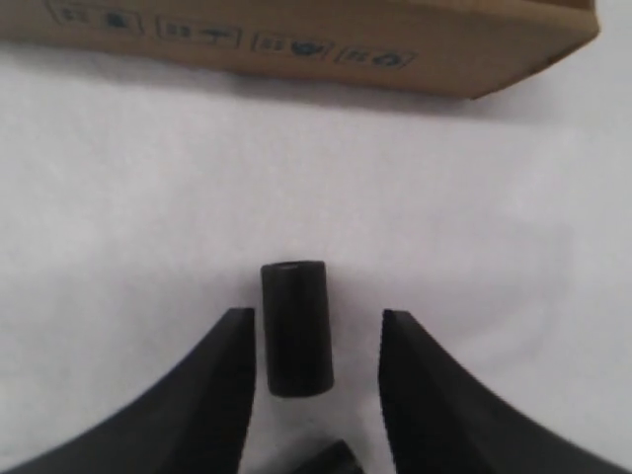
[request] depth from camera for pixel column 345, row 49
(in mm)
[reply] around 114 mm
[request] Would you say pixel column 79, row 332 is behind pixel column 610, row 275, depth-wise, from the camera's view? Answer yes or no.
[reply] no
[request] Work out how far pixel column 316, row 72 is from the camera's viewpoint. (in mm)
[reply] around 130 mm
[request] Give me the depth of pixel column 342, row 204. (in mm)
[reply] around 141 mm
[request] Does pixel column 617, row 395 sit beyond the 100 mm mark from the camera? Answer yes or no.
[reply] yes
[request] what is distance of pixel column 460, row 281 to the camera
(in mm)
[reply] around 149 mm
